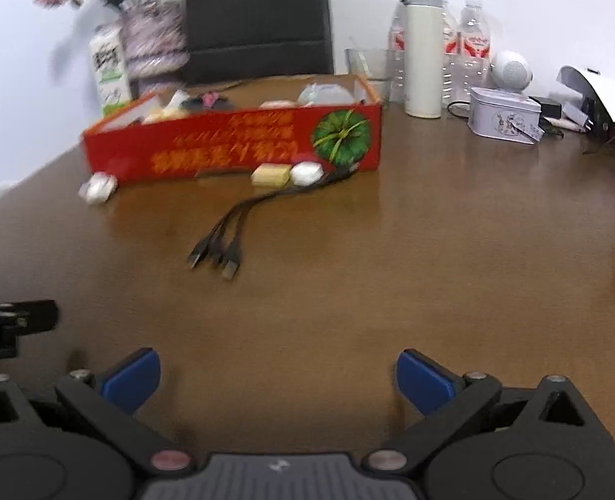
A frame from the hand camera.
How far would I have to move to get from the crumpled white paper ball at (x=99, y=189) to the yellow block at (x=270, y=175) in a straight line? 0.185 meters
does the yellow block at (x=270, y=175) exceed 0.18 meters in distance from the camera yes
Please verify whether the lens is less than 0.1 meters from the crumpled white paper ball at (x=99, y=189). no
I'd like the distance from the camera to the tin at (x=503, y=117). 0.448 meters
